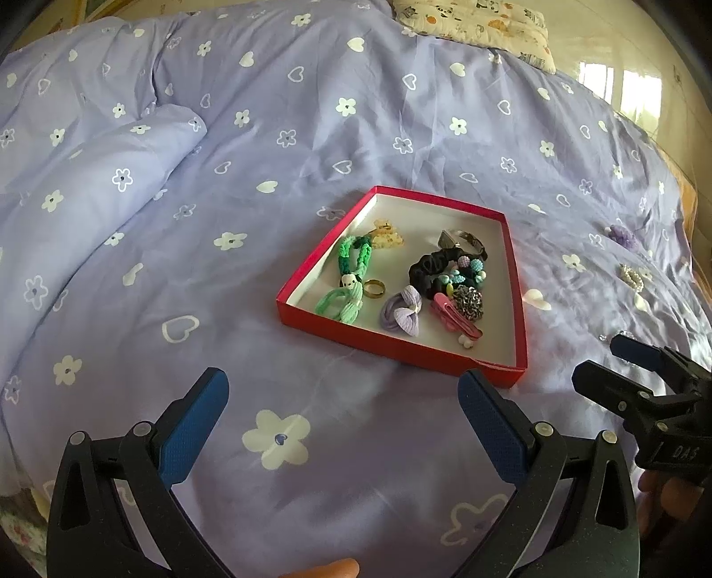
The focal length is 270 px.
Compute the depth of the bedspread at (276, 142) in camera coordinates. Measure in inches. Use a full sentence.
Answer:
Seen from the camera, the bedspread at (276, 142) lies at a depth of 19.5 inches.
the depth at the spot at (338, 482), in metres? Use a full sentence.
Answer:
The spot at (338, 482) has a depth from the camera of 0.130 metres.
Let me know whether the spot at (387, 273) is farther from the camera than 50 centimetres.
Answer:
No
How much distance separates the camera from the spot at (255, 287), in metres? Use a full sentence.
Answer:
The z-distance from the camera to the spot at (255, 287) is 0.269 metres.
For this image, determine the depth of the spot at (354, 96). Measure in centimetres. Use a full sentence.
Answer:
The z-distance from the camera to the spot at (354, 96) is 45.5 centimetres.
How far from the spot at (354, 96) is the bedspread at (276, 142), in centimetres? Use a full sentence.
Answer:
The direct distance between the bedspread at (276, 142) and the spot at (354, 96) works out to 18.8 centimetres.
